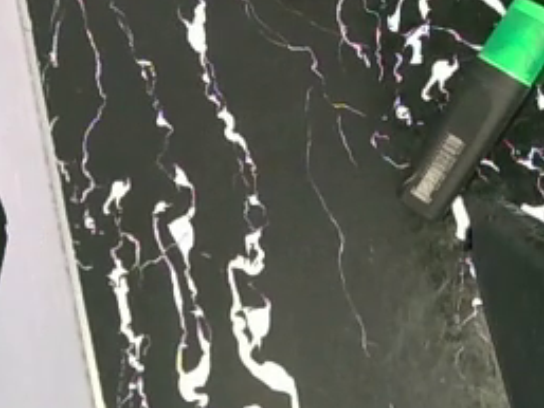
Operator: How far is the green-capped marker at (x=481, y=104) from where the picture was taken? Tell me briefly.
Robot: About 0.360m from the camera.
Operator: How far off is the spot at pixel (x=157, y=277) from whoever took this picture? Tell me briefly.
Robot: Depth: 0.451m.
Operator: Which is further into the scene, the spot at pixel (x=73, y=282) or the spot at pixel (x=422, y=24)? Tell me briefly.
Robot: the spot at pixel (x=73, y=282)
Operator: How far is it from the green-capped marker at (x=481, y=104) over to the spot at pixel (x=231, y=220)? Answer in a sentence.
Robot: It's about 0.142m.
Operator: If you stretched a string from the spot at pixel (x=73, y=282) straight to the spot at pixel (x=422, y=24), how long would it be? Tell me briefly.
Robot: Somewhere around 0.243m.
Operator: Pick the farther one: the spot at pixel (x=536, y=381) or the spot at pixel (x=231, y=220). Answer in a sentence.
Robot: That's the spot at pixel (x=231, y=220).
